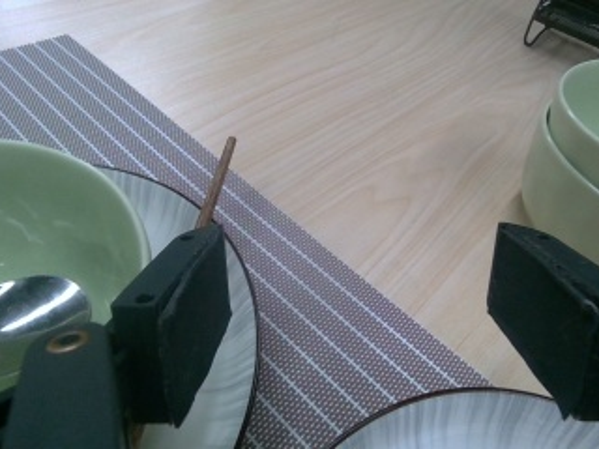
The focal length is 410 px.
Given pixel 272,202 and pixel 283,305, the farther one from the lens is pixel 272,202.
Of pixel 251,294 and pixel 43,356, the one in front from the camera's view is pixel 43,356.
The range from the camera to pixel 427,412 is 13.3 centimeters.
